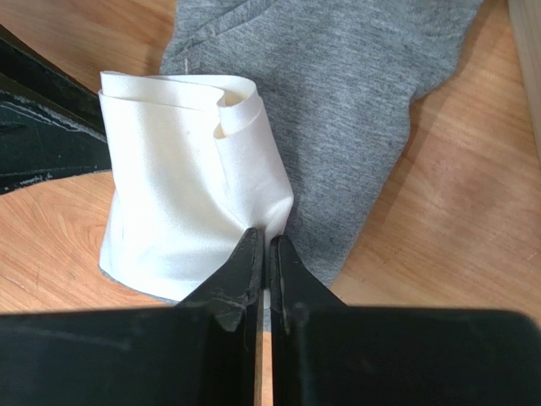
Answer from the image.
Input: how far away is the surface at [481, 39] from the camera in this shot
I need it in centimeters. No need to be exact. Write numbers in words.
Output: thirteen centimetres
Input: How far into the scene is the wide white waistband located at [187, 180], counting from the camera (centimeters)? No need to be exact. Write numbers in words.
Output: fifteen centimetres
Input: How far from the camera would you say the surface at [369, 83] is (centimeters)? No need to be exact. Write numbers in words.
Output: thirteen centimetres
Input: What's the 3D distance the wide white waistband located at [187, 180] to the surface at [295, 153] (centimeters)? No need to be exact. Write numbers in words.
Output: four centimetres
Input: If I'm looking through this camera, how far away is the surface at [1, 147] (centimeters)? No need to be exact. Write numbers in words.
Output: thirteen centimetres
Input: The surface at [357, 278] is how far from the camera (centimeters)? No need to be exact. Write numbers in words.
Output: sixteen centimetres
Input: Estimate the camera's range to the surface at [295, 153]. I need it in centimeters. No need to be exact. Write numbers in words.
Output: fifteen centimetres
